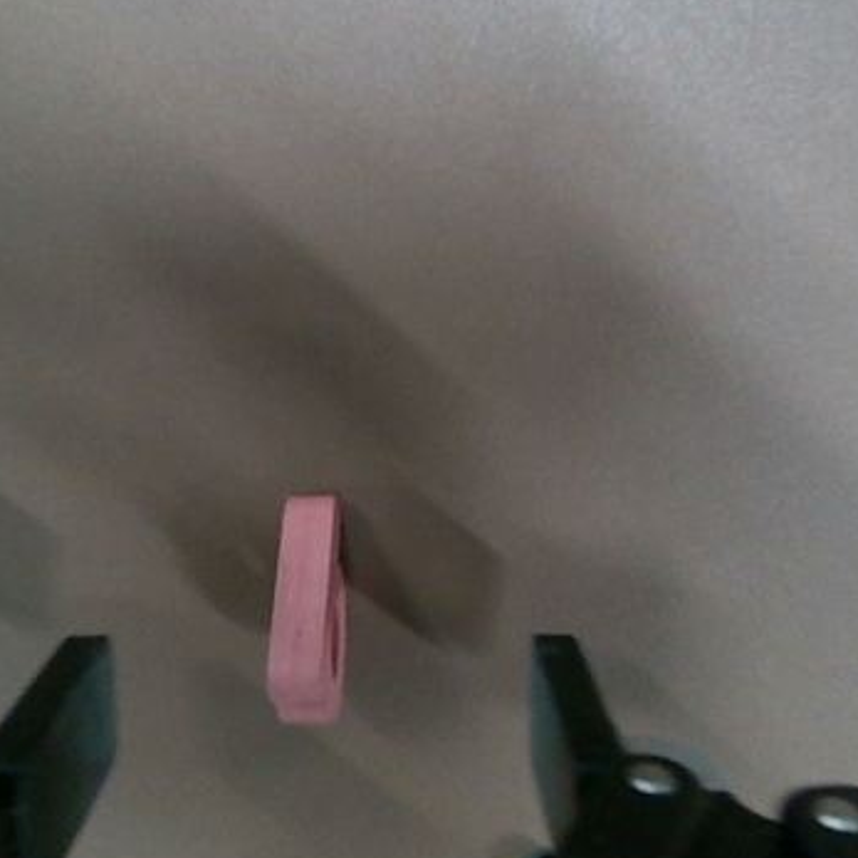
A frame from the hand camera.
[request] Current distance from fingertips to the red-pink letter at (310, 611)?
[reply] approx. 2.8 centimeters
